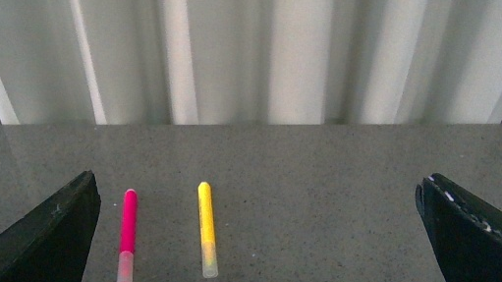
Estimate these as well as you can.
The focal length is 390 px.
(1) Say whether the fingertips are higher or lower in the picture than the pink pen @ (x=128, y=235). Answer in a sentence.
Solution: In the picture, the fingertips appear higher than the pink pen @ (x=128, y=235).
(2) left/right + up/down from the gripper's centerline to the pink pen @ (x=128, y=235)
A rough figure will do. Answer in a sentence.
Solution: The offset is 4 inches left and 11 inches down.
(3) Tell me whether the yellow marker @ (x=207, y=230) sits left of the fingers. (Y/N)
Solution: Y
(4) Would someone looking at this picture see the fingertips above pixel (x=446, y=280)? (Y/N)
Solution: Y.
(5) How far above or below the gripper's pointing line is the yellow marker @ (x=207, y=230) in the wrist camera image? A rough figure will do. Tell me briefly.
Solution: A correction of 11 inches down.
